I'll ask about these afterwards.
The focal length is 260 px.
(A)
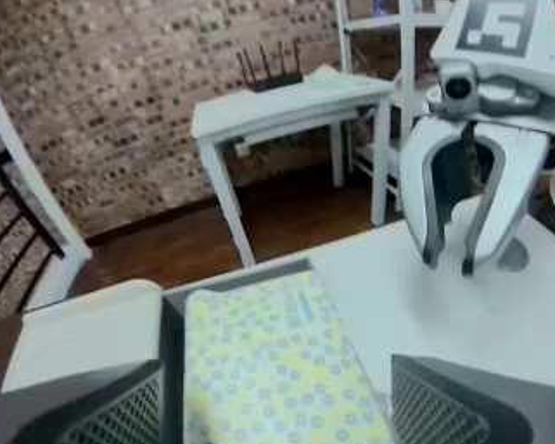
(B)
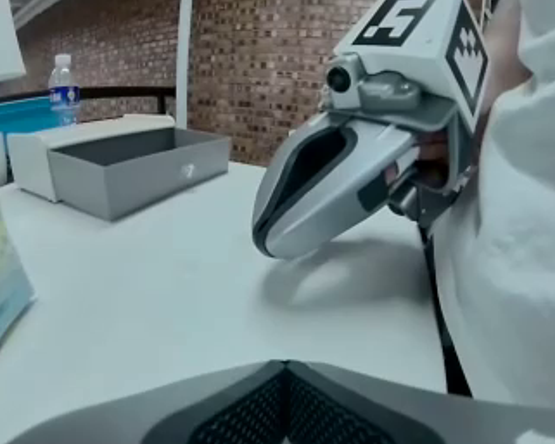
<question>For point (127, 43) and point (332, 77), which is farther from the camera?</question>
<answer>Point (127, 43)</answer>
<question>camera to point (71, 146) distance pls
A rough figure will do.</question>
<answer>1 foot</answer>
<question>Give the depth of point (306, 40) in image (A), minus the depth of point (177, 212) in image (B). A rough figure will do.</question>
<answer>4 feet</answer>
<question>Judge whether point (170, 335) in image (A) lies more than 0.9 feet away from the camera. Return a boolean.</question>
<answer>False</answer>
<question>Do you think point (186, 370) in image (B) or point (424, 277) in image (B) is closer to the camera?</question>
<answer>Point (186, 370) in image (B)</answer>
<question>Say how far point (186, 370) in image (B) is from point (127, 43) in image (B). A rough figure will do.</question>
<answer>11 feet</answer>
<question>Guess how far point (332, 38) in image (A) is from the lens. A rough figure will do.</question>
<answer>5 feet</answer>
